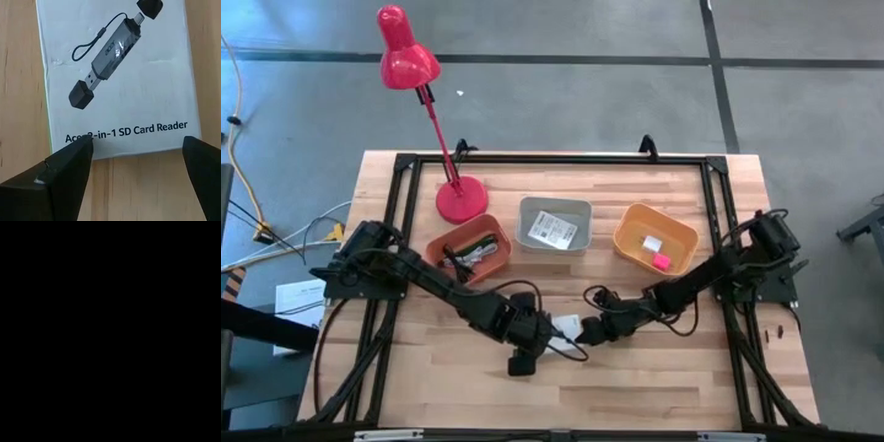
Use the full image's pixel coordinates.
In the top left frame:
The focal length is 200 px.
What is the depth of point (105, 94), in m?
0.111
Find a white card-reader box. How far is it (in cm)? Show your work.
Location: (119, 76)
Endpoints: (45, 82), (191, 66)
Apparent size = √((191 - 45)² + (82 - 66)²) = 147 px
True size ≈ 8.1 cm
Distance = focal length · true size / apparent size = 200 · 8.1 / 147 = 11.0 cm
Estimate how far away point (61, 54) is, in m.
0.111
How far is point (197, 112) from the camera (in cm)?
11.2
